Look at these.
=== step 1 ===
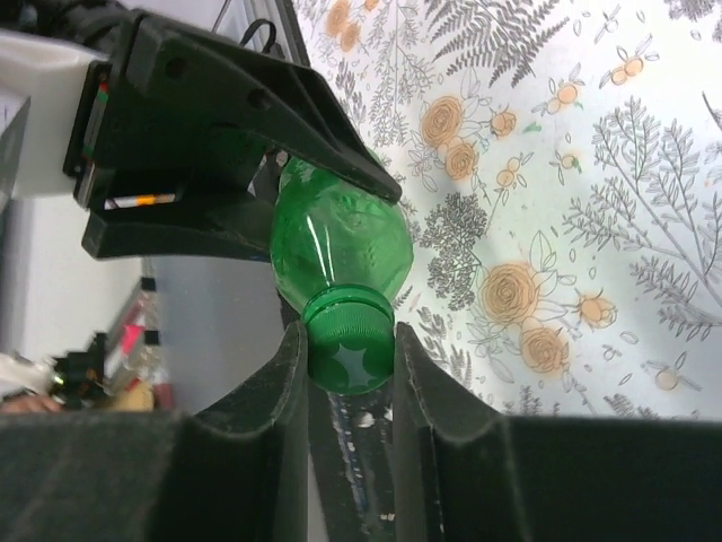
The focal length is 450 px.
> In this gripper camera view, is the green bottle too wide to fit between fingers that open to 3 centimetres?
yes
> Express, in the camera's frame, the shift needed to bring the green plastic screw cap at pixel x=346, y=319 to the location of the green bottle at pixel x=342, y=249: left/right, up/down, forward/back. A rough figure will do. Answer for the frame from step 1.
0 centimetres left / 2 centimetres up / 3 centimetres forward
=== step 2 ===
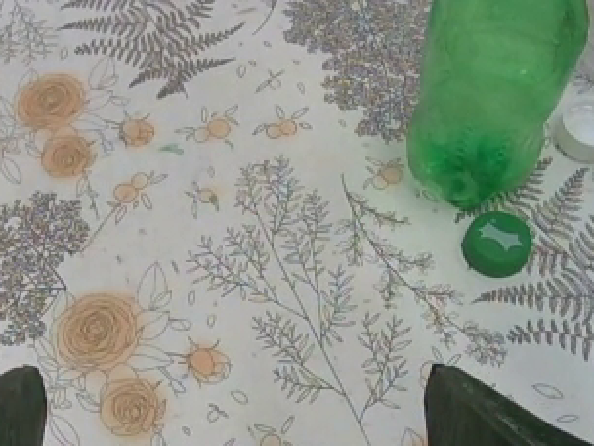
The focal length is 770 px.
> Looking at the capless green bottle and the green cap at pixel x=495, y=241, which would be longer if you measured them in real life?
the capless green bottle
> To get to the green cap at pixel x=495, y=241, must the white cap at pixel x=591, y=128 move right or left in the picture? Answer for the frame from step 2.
left
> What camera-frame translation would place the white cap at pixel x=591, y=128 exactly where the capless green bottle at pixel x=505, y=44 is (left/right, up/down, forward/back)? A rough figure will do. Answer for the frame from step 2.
8 centimetres left / 1 centimetre up / 10 centimetres back
